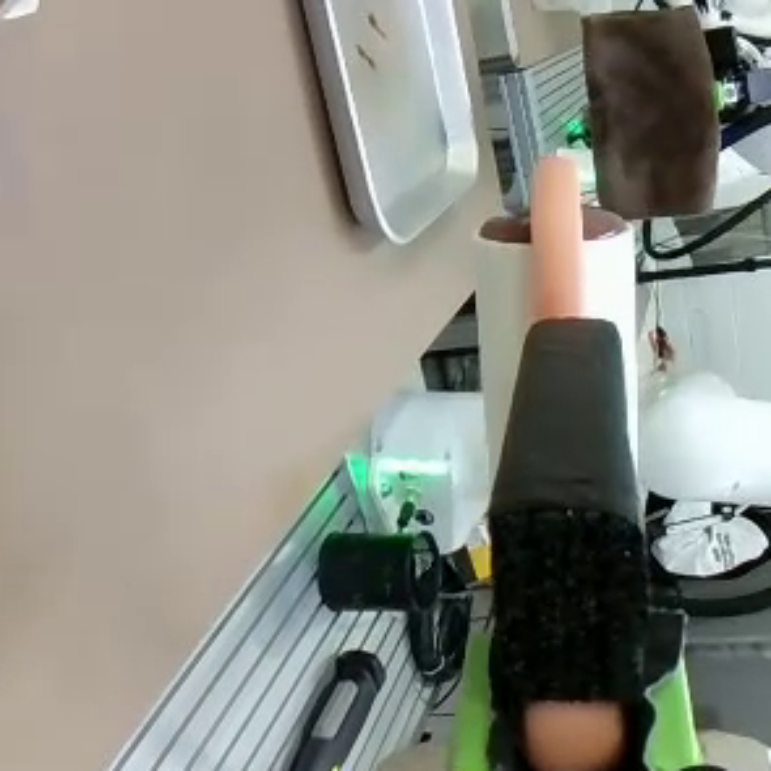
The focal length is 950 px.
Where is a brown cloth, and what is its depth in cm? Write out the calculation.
Pixel: (644, 58)
Endpoints: (644, 14), (662, 214)
Span in pixels = sqrt((662 - 644)**2 + (214 - 14)**2) = 201 px
Actual span ~ 16.0 cm
Depth = focal length * actual span / span in pixels = 950 * 16.0 / 201 = 75.6 cm
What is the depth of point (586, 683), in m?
0.113
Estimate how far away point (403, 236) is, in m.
0.721
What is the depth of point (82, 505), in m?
0.404
